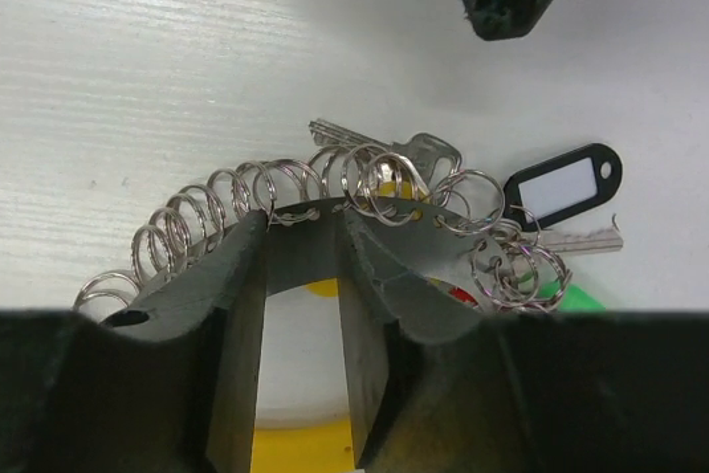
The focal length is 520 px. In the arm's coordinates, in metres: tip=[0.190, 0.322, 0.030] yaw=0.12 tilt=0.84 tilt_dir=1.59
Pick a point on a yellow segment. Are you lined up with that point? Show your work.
Yellow segment: pixel (318, 451)
Going straight down, the gripper lands at: (298, 212)
Offset right in the picture ≈ 0.008 m
Offset up in the picture ≈ -0.084 m
Picture right, in the arm's axes = (cos(yaw), sin(yaw)) = (cos(0.12), sin(0.12)) = (0.993, 0.120)
Picture up, in the arm's axes = (-sin(yaw), cos(yaw)) = (-0.120, 0.993)
Move = offset right · picture right + offset up · picture up = 0.008 · (0.993, 0.120) + (-0.084) · (-0.120, 0.993) = (0.018, -0.082) m
Target = tip + move = (0.190, 0.322) + (0.018, -0.082) = (0.208, 0.240) m
Length of the move = √(0.018² + (-0.082)²) = 0.084 m
Lined up (within 0.02 m)? 0.084 ≥ 0.02, so no
